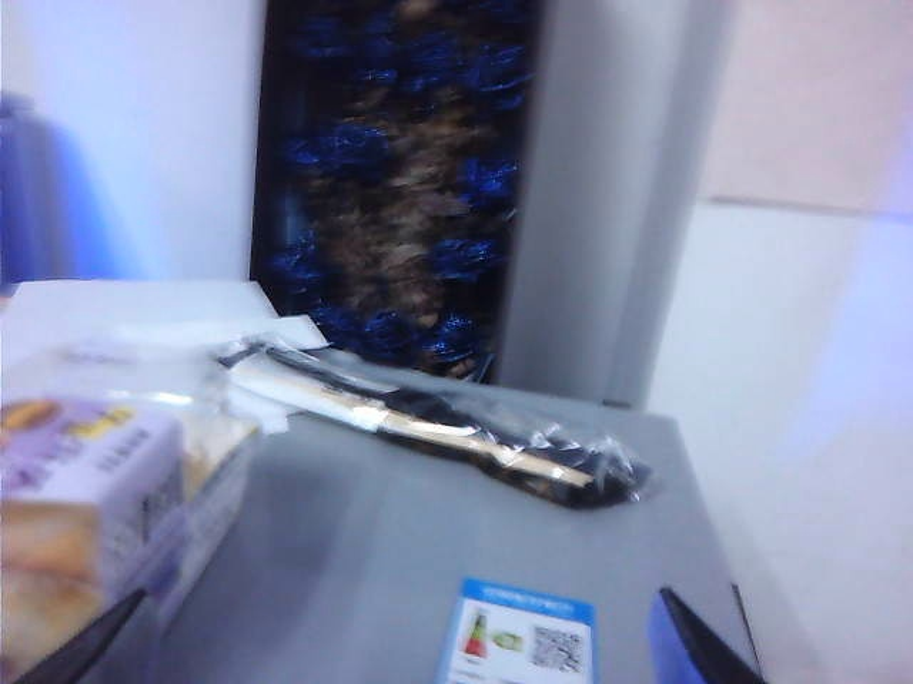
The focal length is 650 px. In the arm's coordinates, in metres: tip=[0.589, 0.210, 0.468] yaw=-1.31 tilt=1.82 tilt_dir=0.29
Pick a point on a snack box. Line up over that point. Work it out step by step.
Snack box: at (100, 498)
Going straight down, the gripper lands: below the picture
Offset right in the picture ≈ -0.071 m
Offset up in the picture ≈ 0.047 m
Picture right, in the arm's axes = (cos(yaw), sin(yaw)) = (cos(-1.31), sin(-1.31)) = (0.258, -0.966)
Picture up, in the arm's axes = (-sin(yaw), cos(yaw)) = (0.966, 0.258)
Move = offset right * picture right + offset up * picture up = -0.071 * (0.258, -0.966) + 0.047 * (0.966, 0.258) = (0.027, 0.081) m
Target = tip + move = (0.589, 0.210) + (0.027, 0.081) = (0.616, 0.291) m
Length of the move = sqrt(0.027^2 + 0.081^2) = 0.085 m
Lined up to begin with (within 0.02 m)? 0.085 >= 0.02, so no
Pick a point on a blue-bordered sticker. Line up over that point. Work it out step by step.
Blue-bordered sticker: at (521, 636)
Going straight down, the gripper lands: below the picture
Offset right in the picture ≈ 0.034 m
Offset up in the picture ≈ 0.090 m
Picture right, in the arm's axes = (cos(yaw), sin(yaw)) = (cos(-1.31), sin(-1.31)) = (0.258, -0.966)
Picture up, in the arm's axes = (-sin(yaw), cos(yaw)) = (0.966, 0.258)
Move = offset right * picture right + offset up * picture up = 0.034 * (0.258, -0.966) + 0.090 * (0.966, 0.258) = (0.096, -0.010) m
Target = tip + move = (0.589, 0.210) + (0.096, -0.010) = (0.685, 0.200) m
Length of the move = sqrt(0.096^2 + (-0.010)^2) = 0.097 m
Lined up to begin with (within 0.02 m)? 0.097 >= 0.02, so no
